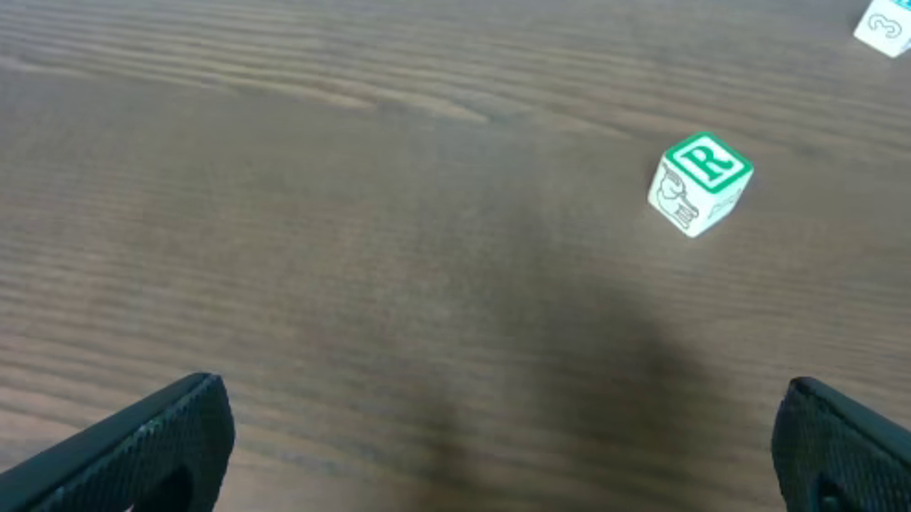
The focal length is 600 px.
the cube seen at 703,172 width ... 3.9 centimetres
estimated depth of the cube seen at 703,172 ... 25.5 centimetres
